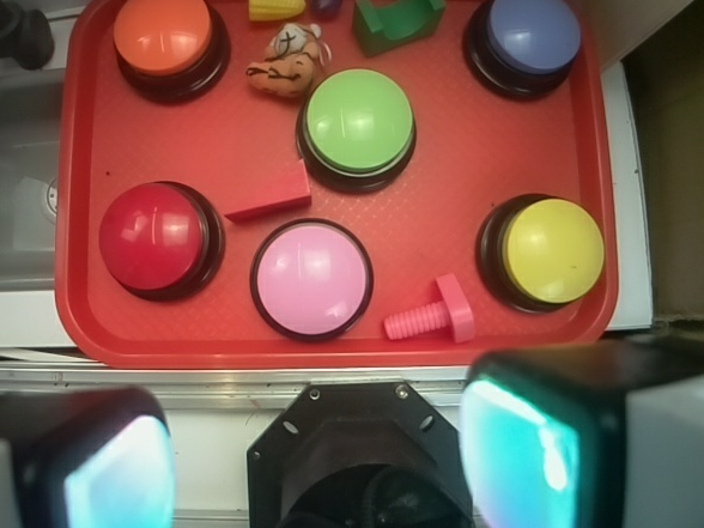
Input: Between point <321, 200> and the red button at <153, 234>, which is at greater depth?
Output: point <321, 200>
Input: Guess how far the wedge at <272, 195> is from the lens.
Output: 25.9 centimeters
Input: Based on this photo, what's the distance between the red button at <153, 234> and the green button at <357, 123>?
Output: 15.0 centimeters
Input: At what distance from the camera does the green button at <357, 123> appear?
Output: 26.1 centimeters
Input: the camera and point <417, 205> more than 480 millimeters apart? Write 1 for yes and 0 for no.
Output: 0
